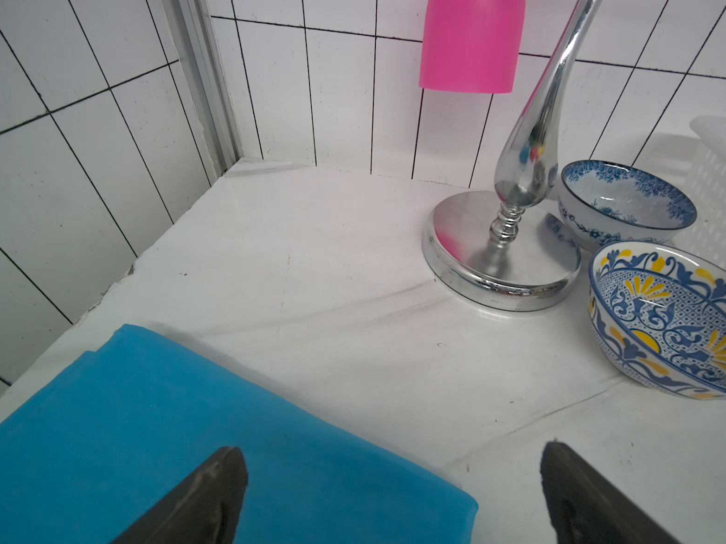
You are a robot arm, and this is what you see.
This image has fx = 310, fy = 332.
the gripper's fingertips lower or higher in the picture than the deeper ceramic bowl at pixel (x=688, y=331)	lower
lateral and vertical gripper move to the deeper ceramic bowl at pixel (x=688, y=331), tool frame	22.7 centimeters right and 4.8 centimeters down
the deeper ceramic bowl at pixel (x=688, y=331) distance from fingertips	26.4 centimeters
